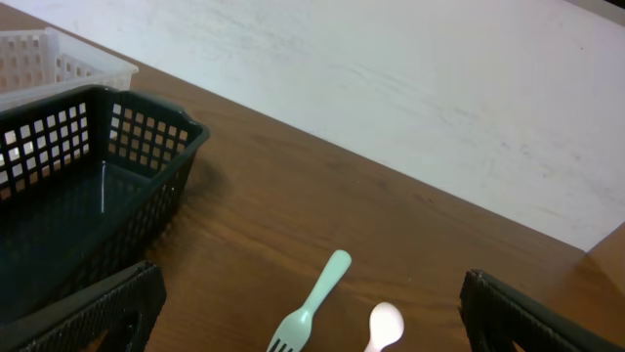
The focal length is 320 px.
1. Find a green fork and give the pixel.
x=312, y=310
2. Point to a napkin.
Not in this picture.
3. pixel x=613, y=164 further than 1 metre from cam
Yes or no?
No.
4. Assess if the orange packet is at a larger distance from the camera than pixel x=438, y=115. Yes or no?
Not in this picture.
